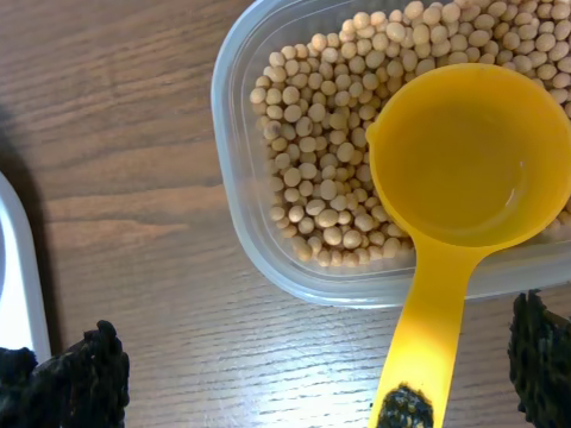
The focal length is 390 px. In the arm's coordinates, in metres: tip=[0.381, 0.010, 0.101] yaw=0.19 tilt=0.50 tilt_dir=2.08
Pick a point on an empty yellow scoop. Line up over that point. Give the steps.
Empty yellow scoop: at (469, 178)
Going straight down, the gripper lands at: (325, 312)
Gap right in the picture ≈ 0.053 m
Gap up in the picture ≈ 0.050 m
Picture right, in the arm's axes = (cos(yaw), sin(yaw)) = (cos(0.19), sin(0.19)) = (0.982, 0.189)
Picture up, in the arm's axes = (-sin(yaw), cos(yaw)) = (-0.189, 0.982)
Move = gap right · picture right + gap up · picture up = 0.053 · (0.982, 0.189) + 0.050 · (-0.189, 0.982) = (0.043, 0.059) m
New position = tip + move = (0.381, 0.010) + (0.043, 0.059) = (0.424, 0.069) m
Length of the move = √(0.043² + 0.059²) = 0.073 m
Already lined up (within 0.02 m)? 0.073 ≥ 0.02, so no
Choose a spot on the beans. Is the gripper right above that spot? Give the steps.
Beans: at (320, 142)
Going straight down, the gripper lands at: (325, 312)
Gap right in the picture ≈ -0.004 m
Gap up in the picture ≈ 0.066 m
Picture right, in the arm's axes = (cos(yaw), sin(yaw)) = (cos(0.19), sin(0.19)) = (0.982, 0.189)
Picture up, in the arm's axes = (-sin(yaw), cos(yaw)) = (-0.189, 0.982)
Move = gap right · picture right + gap up · picture up = -0.004 · (0.982, 0.189) + 0.066 · (-0.189, 0.982) = (-0.016, 0.064) m
New position = tip + move = (0.381, 0.010) + (-0.016, 0.064) = (0.365, 0.074) m
Length of the move = √((-0.016)² + 0.064²) = 0.066 m
Lined up (within 0.02 m)? 0.066 ≥ 0.02, so no
